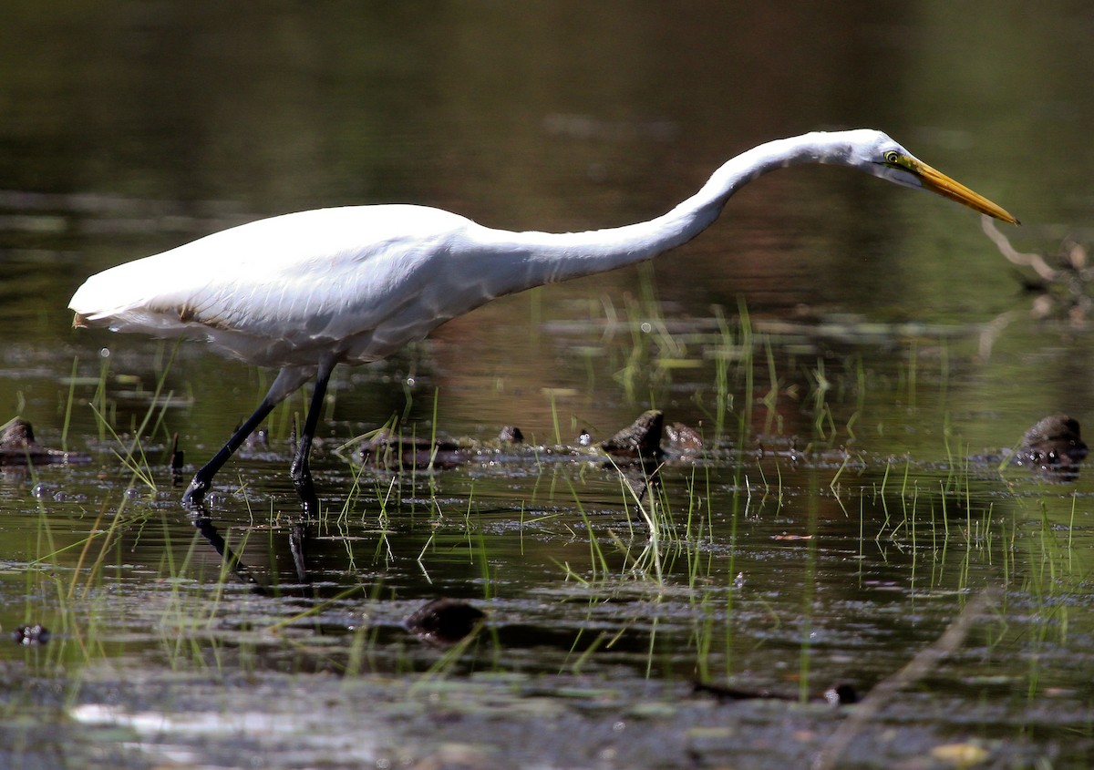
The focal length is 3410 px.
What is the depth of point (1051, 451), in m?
14.977
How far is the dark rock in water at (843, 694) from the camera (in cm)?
838.3
